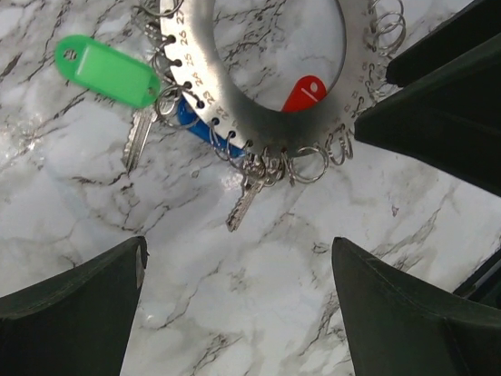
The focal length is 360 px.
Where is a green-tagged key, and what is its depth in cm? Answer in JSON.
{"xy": [88, 63], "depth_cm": 16.8}
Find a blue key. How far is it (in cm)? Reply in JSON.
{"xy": [187, 115], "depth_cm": 19.1}
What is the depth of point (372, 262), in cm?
11.1
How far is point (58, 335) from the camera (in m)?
0.083
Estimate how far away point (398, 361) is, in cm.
8.2
